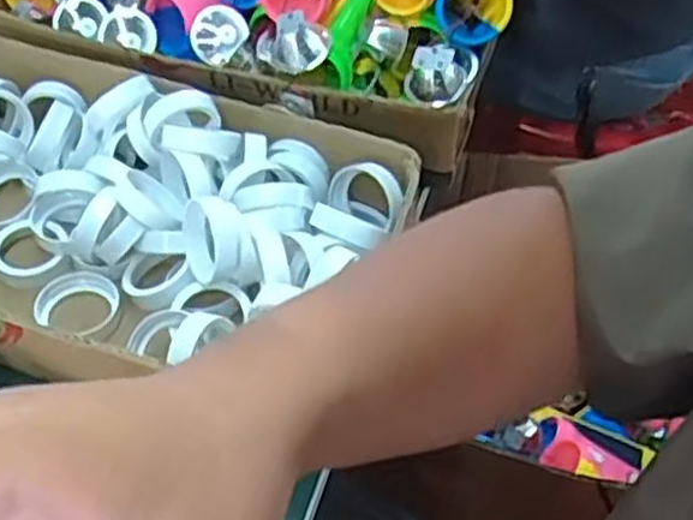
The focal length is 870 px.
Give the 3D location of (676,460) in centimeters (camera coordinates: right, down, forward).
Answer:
(11.7, 7.1, 31.8)

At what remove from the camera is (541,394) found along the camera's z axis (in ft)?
1.159

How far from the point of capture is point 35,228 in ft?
1.900

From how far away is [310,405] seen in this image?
0.229m

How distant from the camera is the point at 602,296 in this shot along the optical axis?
32.5cm

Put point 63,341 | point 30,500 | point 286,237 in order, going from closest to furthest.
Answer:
point 30,500, point 63,341, point 286,237

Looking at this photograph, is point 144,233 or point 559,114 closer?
point 144,233

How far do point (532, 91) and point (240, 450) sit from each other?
0.962 meters

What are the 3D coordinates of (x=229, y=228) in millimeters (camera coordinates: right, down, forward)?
(-70, -19, 517)

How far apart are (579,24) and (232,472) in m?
0.903

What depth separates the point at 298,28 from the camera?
587mm

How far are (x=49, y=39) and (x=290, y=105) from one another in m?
0.198

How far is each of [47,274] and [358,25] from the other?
0.290m

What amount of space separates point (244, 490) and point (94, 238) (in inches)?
16.08

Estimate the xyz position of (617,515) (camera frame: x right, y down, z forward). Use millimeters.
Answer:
(106, 100, 350)

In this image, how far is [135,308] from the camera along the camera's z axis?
0.554 metres

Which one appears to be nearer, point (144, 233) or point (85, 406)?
point (85, 406)

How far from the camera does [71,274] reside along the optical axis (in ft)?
1.852

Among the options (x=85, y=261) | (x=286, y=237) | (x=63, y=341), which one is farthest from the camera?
(x=85, y=261)

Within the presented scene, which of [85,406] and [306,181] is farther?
[306,181]

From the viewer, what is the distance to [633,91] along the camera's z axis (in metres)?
1.066

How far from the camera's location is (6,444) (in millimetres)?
163

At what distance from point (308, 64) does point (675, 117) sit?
2.320 feet
